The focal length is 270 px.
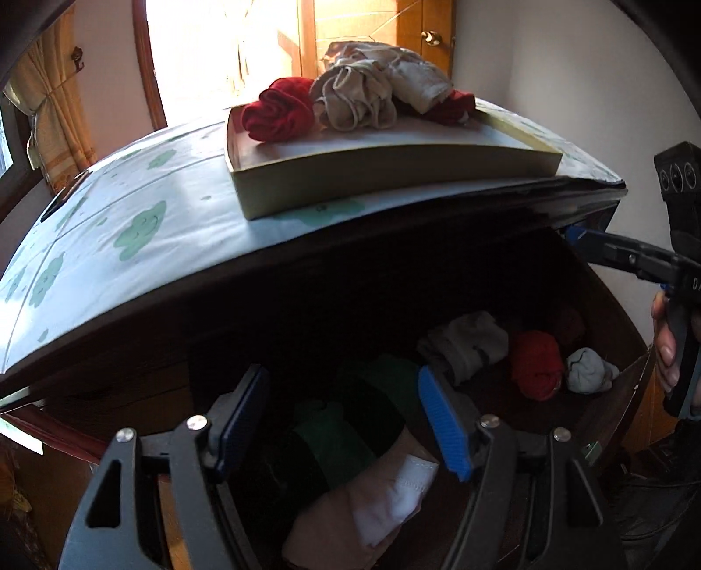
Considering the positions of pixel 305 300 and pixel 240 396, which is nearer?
pixel 240 396

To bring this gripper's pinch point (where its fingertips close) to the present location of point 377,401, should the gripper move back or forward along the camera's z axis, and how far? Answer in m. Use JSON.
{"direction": "forward", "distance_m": 0.050}

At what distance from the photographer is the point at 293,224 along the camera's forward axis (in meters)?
0.127

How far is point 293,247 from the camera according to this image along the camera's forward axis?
0.122 meters

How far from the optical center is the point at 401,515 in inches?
5.38

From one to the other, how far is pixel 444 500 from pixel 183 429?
0.200m

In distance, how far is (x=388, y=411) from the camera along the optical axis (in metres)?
0.178

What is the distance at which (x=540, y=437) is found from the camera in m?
0.063

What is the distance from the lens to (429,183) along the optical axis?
15.4 cm

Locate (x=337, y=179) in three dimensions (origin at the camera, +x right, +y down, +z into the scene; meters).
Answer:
(-0.003, -0.066, 0.135)

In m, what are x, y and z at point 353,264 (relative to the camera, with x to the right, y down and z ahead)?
(0.006, -0.019, 0.139)

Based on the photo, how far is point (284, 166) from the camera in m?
0.119

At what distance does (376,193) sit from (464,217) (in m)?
0.058

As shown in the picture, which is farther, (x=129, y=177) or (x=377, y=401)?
(x=129, y=177)

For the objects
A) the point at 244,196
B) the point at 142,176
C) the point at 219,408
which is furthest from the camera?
the point at 142,176

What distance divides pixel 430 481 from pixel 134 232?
0.273 metres

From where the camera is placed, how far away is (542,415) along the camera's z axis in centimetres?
19.8

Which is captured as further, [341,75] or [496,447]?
[341,75]

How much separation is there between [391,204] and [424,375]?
0.289 feet

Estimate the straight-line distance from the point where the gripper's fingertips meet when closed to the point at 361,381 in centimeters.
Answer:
6.8

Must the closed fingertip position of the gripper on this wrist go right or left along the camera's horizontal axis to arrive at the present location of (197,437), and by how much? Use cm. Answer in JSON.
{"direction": "left", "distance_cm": 4.4}

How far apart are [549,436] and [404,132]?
28.0 cm

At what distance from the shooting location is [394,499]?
0.473 feet

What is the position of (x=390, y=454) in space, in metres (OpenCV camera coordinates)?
(0.034, 0.111, 0.169)

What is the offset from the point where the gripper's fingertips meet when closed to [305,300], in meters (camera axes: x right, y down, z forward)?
(-0.020, -0.035, 0.012)

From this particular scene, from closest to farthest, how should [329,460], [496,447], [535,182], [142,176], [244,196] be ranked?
[496,447]
[244,196]
[329,460]
[535,182]
[142,176]

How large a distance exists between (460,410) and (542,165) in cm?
24.1
